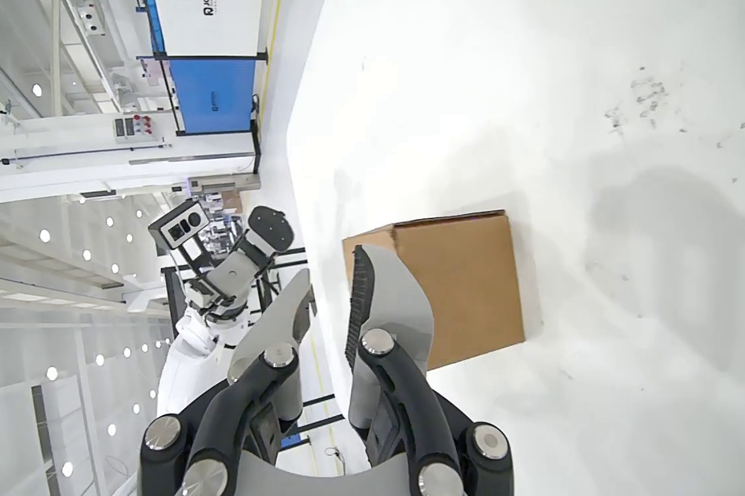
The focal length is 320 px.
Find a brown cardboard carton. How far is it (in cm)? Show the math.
Location: (459, 258)
Opposite edges: (424, 220), (444, 365)
Size in the image = √((444 - 424)² + (365 - 220)²) = 146 px
True size ≈ 8.5 cm
Depth = focal length · true size / size in the image = 320 · 8.5 / 146 = 18.6 cm
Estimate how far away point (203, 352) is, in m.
0.460
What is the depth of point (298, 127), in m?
0.594
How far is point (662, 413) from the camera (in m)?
0.128
